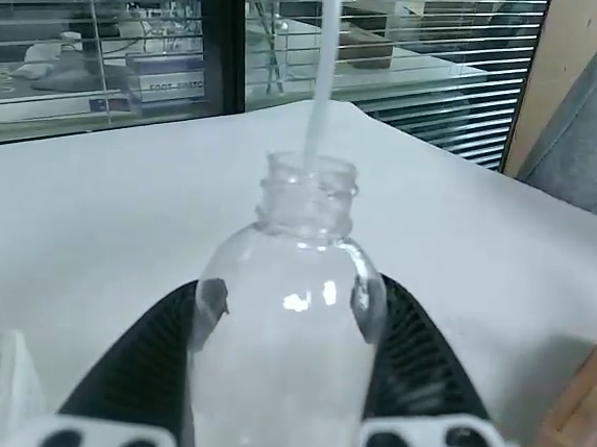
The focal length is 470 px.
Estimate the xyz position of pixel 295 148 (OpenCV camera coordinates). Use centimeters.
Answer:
(-0.4, -9.7, 60.6)

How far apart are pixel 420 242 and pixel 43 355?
0.303 m

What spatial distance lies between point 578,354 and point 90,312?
1.064 ft

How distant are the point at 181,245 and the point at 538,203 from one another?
0.369 m

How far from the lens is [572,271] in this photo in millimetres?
391

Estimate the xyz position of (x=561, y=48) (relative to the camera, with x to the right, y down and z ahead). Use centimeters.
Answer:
(48.0, -32.0, 86.6)

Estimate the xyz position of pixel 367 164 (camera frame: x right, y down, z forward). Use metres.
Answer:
(0.084, -0.073, 0.575)

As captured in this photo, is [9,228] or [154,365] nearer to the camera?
[154,365]

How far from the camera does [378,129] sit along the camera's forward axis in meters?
0.692

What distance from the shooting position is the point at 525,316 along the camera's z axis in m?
0.338

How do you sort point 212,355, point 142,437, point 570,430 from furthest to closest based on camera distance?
point 570,430 → point 212,355 → point 142,437

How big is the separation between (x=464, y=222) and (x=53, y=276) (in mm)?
362

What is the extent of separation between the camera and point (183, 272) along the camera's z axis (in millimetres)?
361

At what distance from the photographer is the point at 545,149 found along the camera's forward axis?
49.7 centimetres

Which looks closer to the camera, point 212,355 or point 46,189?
point 212,355

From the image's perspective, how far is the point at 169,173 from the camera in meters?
0.515

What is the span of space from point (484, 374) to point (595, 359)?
61 millimetres

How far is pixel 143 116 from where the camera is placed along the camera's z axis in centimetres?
71.6

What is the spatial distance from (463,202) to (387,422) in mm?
448

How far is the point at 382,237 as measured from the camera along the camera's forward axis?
0.426 meters

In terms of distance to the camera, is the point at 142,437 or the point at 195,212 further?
the point at 195,212

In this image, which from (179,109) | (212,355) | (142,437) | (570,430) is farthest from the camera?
(179,109)

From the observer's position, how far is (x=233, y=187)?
1.623 ft
